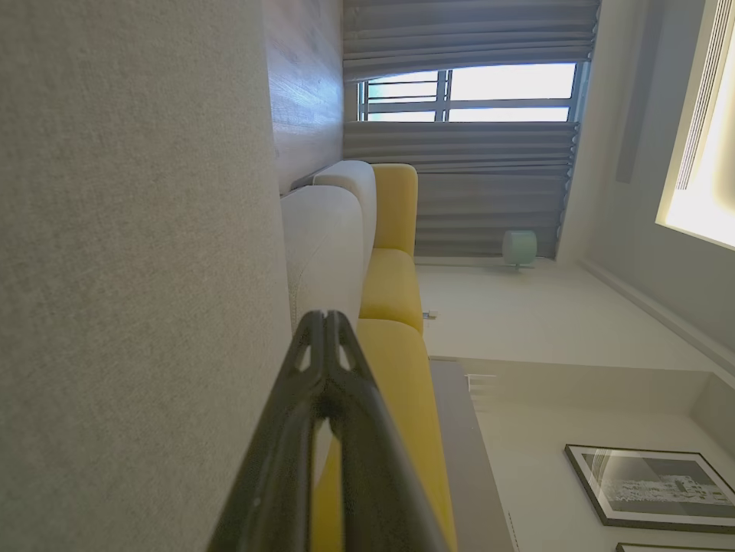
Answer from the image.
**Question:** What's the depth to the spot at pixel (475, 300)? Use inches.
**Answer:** 112.8 in

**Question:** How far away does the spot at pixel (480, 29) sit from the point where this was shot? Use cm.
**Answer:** 327.8 cm

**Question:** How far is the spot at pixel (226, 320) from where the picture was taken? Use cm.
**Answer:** 22.6 cm

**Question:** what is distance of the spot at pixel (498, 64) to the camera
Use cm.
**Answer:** 338.6 cm

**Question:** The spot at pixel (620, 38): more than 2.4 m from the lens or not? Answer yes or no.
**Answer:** yes

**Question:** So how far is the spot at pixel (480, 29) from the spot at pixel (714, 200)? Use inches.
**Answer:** 84.4 in

